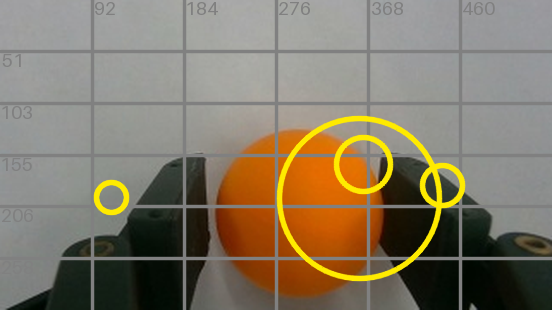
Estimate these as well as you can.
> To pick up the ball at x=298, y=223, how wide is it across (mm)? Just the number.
37
